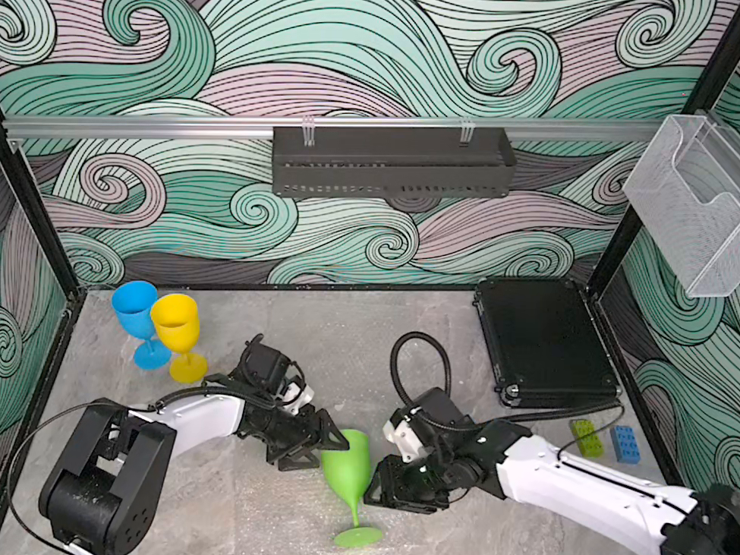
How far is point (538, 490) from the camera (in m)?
0.57
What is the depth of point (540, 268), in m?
1.26
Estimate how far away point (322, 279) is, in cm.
126.6
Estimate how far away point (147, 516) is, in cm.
52.8
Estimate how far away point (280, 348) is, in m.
1.12
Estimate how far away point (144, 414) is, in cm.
55.4
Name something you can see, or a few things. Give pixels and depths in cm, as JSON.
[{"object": "yellow plastic wine glass", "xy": [175, 316], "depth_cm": 102.0}, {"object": "blue plastic wine glass", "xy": [134, 301], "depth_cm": 99.2}]
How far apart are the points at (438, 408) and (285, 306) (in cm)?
57.4
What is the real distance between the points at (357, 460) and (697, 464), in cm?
60.2
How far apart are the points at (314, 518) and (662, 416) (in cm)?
70.3
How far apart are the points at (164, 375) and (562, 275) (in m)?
0.91
